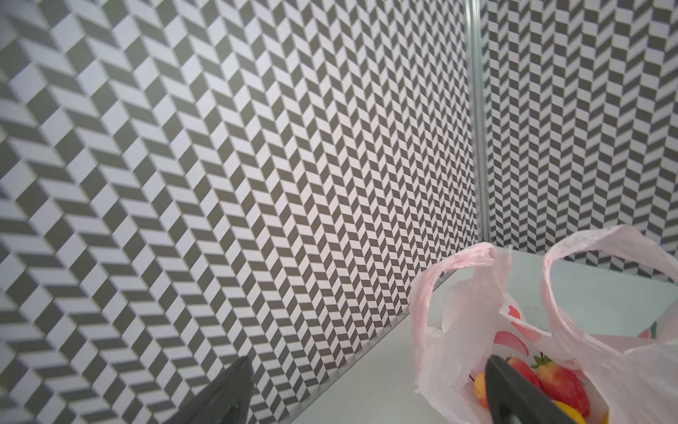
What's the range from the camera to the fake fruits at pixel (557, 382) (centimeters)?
36.3 centimeters
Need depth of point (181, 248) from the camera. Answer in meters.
0.344 meters
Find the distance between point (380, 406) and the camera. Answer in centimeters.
43.9 centimeters
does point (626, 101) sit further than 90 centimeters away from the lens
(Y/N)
N
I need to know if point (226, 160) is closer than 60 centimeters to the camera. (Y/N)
Y
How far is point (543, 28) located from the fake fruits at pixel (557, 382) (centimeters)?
70.2 centimeters
